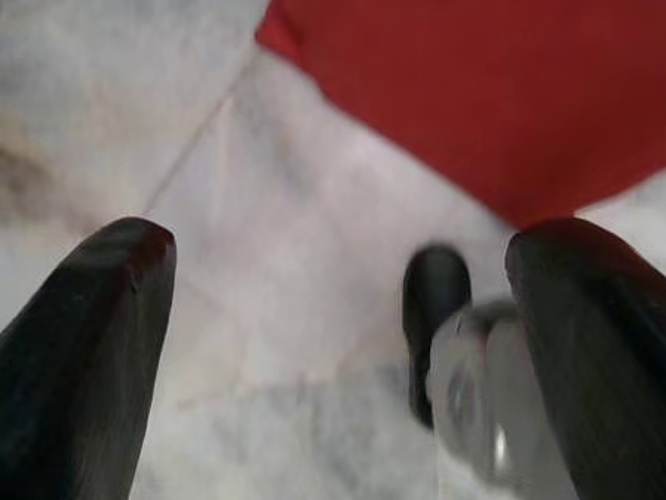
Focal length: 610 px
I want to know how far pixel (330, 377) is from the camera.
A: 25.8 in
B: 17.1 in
A
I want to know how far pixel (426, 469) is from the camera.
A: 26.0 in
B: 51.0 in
A
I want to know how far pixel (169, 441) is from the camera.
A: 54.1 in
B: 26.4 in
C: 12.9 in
B
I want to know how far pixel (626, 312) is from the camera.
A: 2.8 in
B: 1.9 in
A
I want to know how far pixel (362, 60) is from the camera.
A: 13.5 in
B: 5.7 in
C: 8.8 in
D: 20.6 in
D
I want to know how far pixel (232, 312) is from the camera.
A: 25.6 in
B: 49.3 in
A
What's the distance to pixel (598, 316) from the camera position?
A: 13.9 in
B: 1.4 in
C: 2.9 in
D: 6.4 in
C
